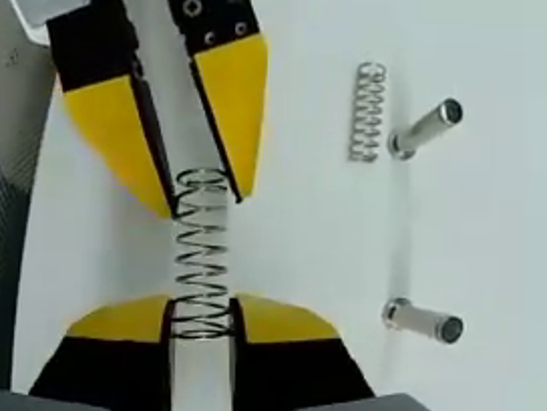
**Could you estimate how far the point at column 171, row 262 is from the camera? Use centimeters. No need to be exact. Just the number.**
20

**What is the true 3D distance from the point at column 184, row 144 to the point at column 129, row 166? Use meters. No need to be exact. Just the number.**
0.09

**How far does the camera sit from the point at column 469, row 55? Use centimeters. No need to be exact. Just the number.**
24

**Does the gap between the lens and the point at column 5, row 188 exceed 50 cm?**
nope

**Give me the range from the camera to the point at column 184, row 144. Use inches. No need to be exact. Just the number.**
8

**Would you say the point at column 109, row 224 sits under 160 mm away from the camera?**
nope

